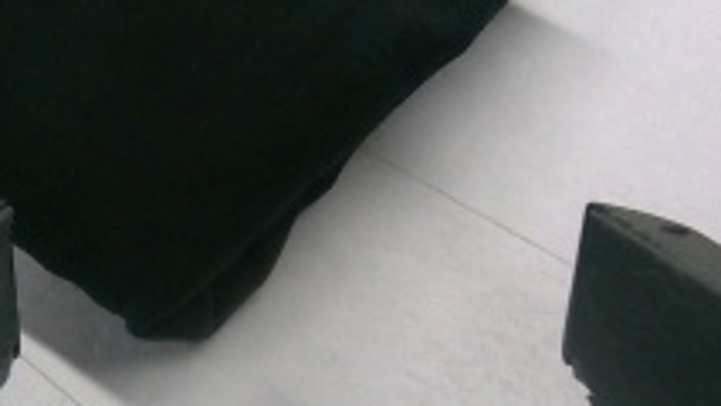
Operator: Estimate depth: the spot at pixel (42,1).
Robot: 0.172 metres.
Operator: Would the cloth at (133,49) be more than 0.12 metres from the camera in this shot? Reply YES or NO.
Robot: YES.
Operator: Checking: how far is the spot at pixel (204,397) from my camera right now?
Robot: 0.147 metres.
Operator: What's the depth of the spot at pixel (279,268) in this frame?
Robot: 0.168 metres.
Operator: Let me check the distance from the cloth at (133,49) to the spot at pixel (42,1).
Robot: 0.031 metres.
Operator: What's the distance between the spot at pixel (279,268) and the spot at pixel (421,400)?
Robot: 0.042 metres.
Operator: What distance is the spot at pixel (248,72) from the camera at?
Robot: 0.160 metres.
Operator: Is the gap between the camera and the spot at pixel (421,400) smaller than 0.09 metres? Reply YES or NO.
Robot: NO.
